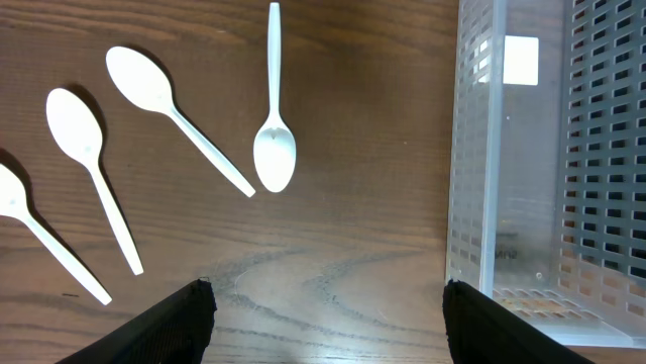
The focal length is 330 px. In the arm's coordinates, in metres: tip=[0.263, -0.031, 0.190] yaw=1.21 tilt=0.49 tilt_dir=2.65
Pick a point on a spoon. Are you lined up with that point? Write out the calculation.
Spoon: at (142, 82)
Going straight down, the gripper lands at: (308, 226)
Error right in the image ≈ -0.147 m
Error up in the image ≈ 0.125 m
Image right, in the arm's axes = (cos(yaw), sin(yaw)) = (cos(1.21), sin(1.21)) = (0.353, 0.936)
Image up, in the arm's axes = (-sin(yaw), cos(yaw)) = (-0.936, 0.353)
Move = error right · image right + error up · image up = -0.147 · (0.353, 0.936) + 0.125 · (-0.936, 0.353) = (-0.169, -0.093) m
Target = tip + move = (0.263, -0.031) + (-0.169, -0.093) = (0.094, -0.124) m
Distance to move = √((-0.169)² + (-0.093)²) = 0.193 m
Lined up (within 0.02 m)? 0.193 ≥ 0.02, so no
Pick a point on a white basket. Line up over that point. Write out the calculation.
White basket: at (546, 239)
Going straight down, the gripper lands at: (308, 226)
Error right in the image ≈ 0.225 m
Error up in the image ≈ -0.010 m
Image right, in the arm's axes = (cos(yaw), sin(yaw)) = (cos(1.21), sin(1.21)) = (0.353, 0.936)
Image up, in the arm's axes = (-sin(yaw), cos(yaw)) = (-0.936, 0.353)
Move = error right · image right + error up · image up = 0.225 · (0.353, 0.936) + (-0.010) · (-0.936, 0.353) = (0.089, 0.207) m
Target = tip + move = (0.263, -0.031) + (0.089, 0.207) = (0.352, 0.176) m
Distance to move = √(0.089² + 0.207²) = 0.225 m
Lined up before the move (within 0.02 m)? 0.225 ≥ 0.02, so no
